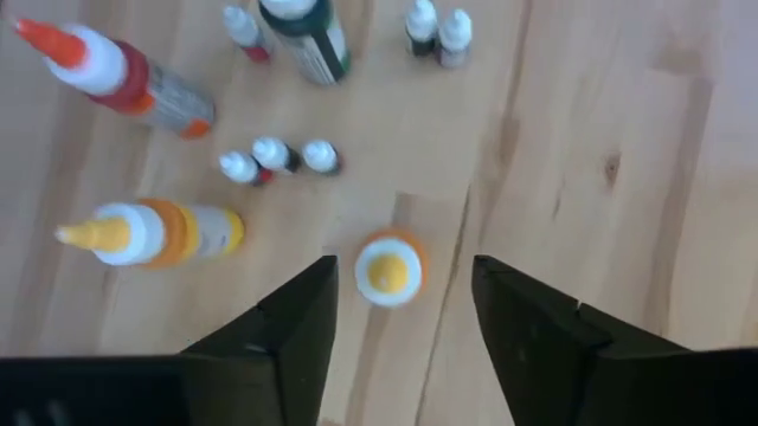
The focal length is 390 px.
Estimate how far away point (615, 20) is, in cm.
24.5
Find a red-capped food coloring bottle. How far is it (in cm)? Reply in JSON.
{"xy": [96, 63], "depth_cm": 17.3}
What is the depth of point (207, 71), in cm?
26.8
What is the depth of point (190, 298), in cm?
26.1
